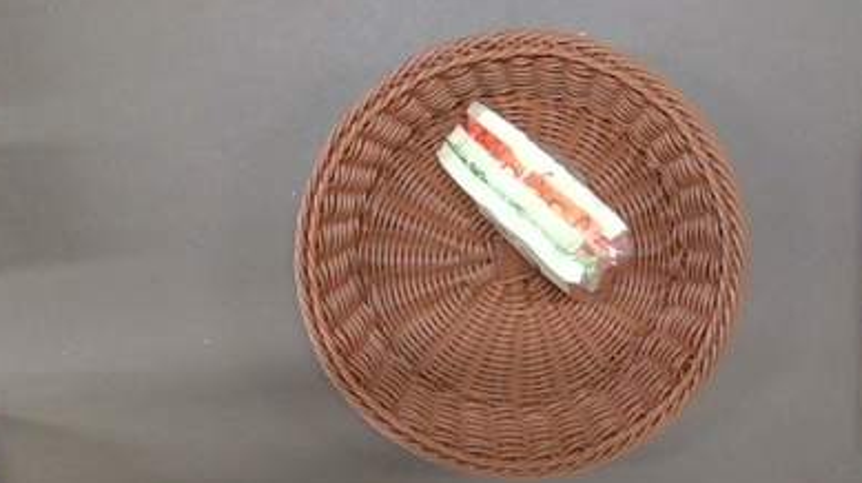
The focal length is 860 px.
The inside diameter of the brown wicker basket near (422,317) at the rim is 276 mm.
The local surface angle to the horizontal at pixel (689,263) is 51°.
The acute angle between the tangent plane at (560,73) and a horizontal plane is 60°.
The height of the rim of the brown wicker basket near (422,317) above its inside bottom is 45 mm.
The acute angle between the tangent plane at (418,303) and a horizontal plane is 2°.
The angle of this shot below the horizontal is 84°.
